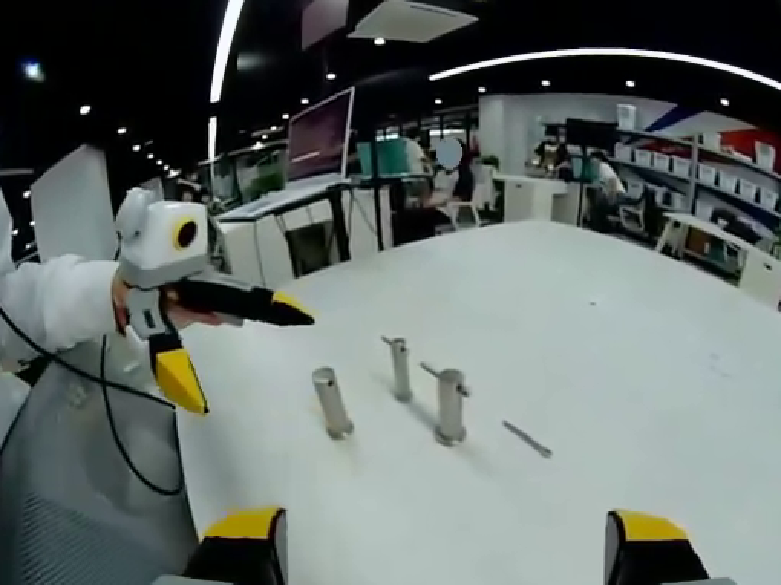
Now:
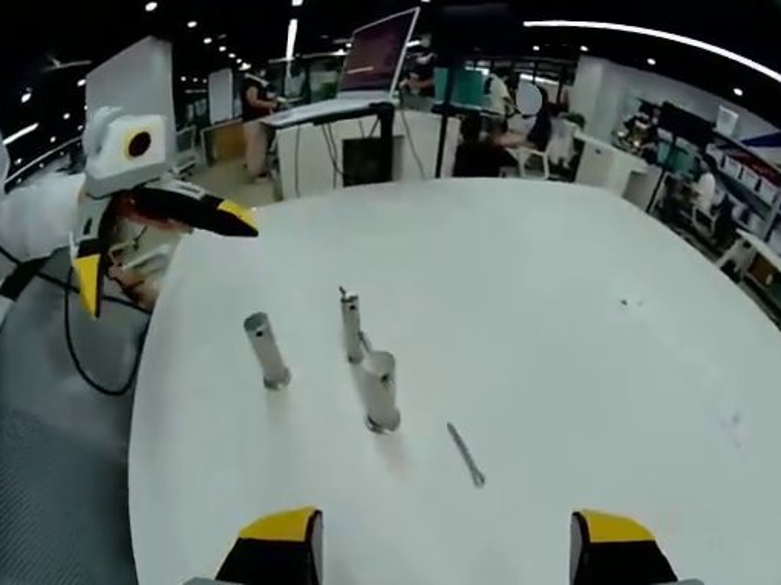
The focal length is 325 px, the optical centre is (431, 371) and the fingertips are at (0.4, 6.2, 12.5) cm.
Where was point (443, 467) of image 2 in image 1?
[513, 455]
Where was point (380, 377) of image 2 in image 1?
[455, 387]
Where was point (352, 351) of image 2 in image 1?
[402, 391]
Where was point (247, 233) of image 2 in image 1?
[302, 321]
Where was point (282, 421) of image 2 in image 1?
[358, 462]
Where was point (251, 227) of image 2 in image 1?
[305, 314]
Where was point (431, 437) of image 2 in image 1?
[494, 435]
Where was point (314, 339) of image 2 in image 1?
[360, 391]
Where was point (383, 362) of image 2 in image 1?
[454, 376]
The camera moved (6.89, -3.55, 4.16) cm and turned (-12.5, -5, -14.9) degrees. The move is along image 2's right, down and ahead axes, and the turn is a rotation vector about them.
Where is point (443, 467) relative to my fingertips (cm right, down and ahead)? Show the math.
In image 1: (513, 455)
Lens distortion: small
With the camera's turn undone = (513, 455) rotated by (12.5, 5, 14.9) degrees = (525, 405)
Parallax in x = 525 - 443 = 82 px
Pixels from centre = 525 - 431 = 94 px
Depth = (focal length * move right - pixels from centre * move ahead) / parallax = (325 * 6.89 - 94 * 4.16) / 82 = (2239.25 - 391.04) / 82 = 1848.21 / 82 = 22.5 cm
Right of the camera: about 0.9 cm
Down from the camera: about 6.9 cm
From the fingertips = (right, down, depth) - fingertips = (0.9, 6.9, 22.5) - (0.4, 6.2, 12.5) = (0.5, 0.7, 10.0) cm
If I closed now, would that point be between the fingertips? no
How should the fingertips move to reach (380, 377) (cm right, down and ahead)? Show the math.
In image 1: (455, 387)
Lens distortion: small
With the camera's turn undone = (455, 387) rotated by (12.5, 5, 14.9) degrees = (488, 326)
Parallax in x = 488 - 380 = 108 px
Pixels from centre = 488 - 431 = 57 px
Depth = (focal length * move right - pixels from centre * move ahead) / parallax = (325 * 6.89 - 57 * 4.16) / 108 = (2239.25 - 237.12) / 108 = 2002.13 / 108 = 18.5 cm
Right of the camera = (x - centre x) * depth / focal length = (380 - 431) * 18.5 / 325 = -2.9 cm
Down from the camera = (y - centre y) * depth / focal length = (377 - 371) * 18.5 / 325 = 0.3 cm
From the fingertips = (right, down, depth) - fingertips = (-2.9, 0.3, 18.5) - (0.4, 6.2, 12.5) = (-3.3, -5.9, 6.0) cm
If I closed now, would that point be between the fingertips? no
